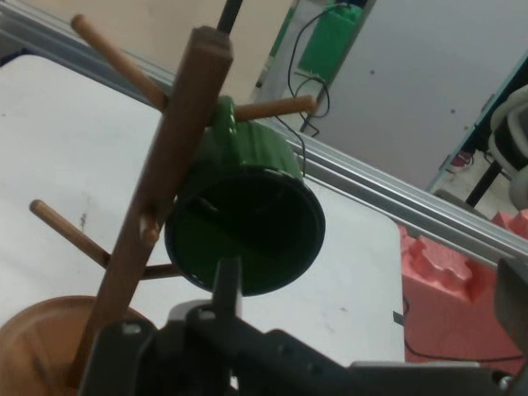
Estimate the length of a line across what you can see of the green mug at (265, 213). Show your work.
Physical size ~ 8.4 cm
Endpoints: (186, 179), (323, 239)
Size in pixels = sqrt((323 - 186)**2 + (239 - 179)**2) = 150 px
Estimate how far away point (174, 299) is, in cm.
56.4
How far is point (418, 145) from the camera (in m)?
1.235
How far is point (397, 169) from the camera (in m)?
1.271
